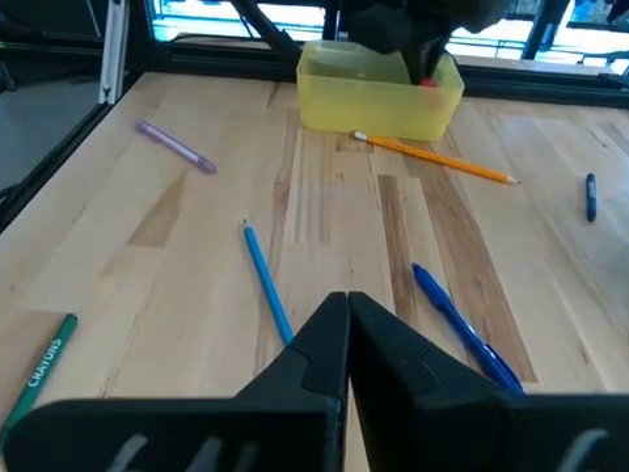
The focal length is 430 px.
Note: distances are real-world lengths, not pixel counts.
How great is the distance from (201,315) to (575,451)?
27.6cm

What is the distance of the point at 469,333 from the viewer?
28.9cm

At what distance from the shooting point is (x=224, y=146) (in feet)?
1.50

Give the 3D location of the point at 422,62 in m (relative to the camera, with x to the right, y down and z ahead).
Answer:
(0.122, -0.196, 0.479)

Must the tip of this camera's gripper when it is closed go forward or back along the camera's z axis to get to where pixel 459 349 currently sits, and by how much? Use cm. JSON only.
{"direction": "forward", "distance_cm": 17.6}

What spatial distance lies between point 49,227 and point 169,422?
373 mm

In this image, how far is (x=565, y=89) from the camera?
1.988 ft

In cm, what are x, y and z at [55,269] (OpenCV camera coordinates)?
(-19.2, 2.5, 31.1)

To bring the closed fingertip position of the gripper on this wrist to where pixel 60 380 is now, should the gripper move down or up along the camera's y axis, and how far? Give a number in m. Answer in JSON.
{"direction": "down", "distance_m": 0.067}

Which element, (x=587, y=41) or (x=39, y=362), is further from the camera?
(x=587, y=41)

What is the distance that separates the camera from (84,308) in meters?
0.29

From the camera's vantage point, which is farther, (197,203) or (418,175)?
(418,175)

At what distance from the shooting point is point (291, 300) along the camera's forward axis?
1.006 feet

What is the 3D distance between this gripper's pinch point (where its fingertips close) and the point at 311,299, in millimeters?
202

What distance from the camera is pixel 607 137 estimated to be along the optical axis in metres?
0.54

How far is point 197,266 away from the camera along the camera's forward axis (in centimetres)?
32.4

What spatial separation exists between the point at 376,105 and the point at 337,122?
0.05 m

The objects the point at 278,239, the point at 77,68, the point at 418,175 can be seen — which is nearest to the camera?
the point at 278,239

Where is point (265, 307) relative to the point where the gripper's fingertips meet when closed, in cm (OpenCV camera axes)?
(-4.4, 3.2, 19.1)

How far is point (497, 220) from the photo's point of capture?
394mm

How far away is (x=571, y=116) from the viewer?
581mm

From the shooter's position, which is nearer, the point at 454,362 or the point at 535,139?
the point at 454,362

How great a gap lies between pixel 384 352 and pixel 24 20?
766 mm

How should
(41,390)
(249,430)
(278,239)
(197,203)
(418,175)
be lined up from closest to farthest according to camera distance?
1. (249,430)
2. (41,390)
3. (278,239)
4. (197,203)
5. (418,175)

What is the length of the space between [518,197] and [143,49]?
0.51 meters

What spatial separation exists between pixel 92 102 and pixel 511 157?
0.50 metres

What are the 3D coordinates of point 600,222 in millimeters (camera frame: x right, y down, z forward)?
(273, -13, 403)
